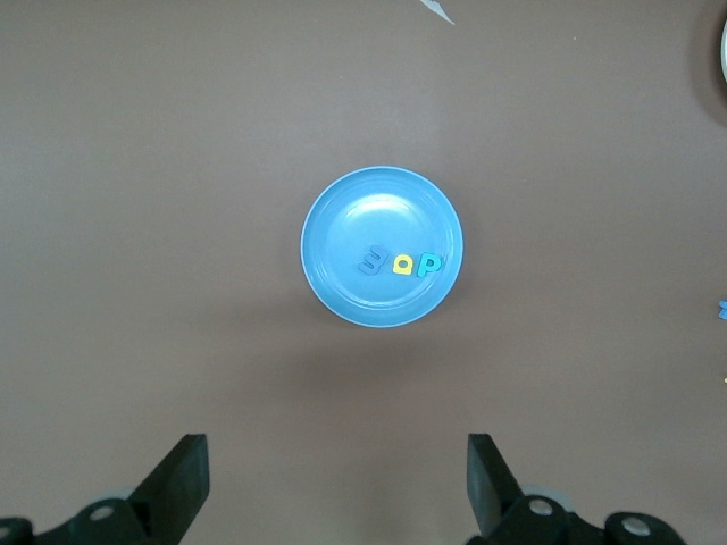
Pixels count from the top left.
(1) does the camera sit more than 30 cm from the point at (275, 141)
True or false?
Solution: True
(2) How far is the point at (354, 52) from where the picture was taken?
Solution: The camera is 51.9 cm from the point at (354, 52).
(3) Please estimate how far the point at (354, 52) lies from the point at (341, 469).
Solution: My estimate is 54.1 cm.
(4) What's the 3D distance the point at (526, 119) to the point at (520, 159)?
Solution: 4.8 cm or so.
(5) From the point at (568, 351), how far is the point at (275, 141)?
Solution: About 46.8 cm apart.
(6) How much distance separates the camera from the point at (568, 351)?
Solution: Around 58.9 cm.
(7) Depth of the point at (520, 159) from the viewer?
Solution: Maybe 54.6 cm.
